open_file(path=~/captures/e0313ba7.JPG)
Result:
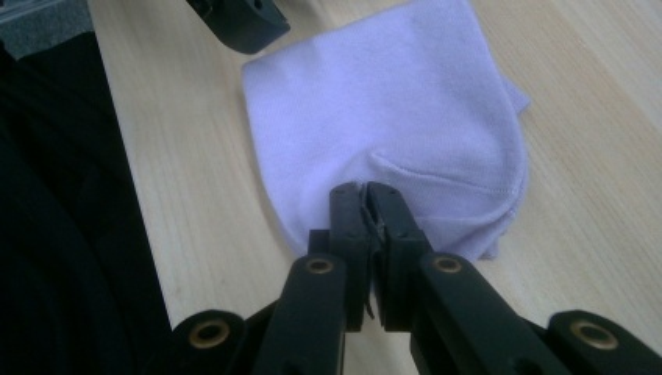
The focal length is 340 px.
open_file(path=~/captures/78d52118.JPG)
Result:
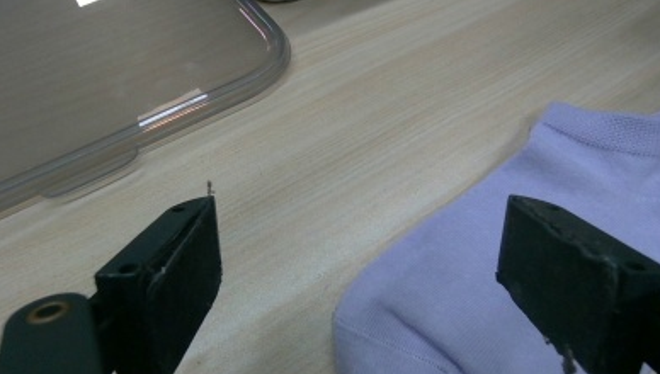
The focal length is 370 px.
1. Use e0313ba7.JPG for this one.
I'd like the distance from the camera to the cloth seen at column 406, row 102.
10.0 centimeters
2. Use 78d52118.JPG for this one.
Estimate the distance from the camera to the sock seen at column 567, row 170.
16.6 centimeters
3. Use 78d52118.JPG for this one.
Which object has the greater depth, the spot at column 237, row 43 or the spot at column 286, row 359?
the spot at column 237, row 43
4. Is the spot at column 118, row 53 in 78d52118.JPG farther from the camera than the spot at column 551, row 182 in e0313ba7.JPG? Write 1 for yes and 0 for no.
1
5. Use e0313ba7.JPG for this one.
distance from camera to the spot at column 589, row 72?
13.8 centimeters
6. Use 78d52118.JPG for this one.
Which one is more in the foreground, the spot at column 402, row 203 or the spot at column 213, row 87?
the spot at column 402, row 203
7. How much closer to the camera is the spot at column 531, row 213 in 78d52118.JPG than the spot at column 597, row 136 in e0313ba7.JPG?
4.9 centimeters
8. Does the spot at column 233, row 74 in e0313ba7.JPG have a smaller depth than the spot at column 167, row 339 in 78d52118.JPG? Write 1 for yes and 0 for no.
0
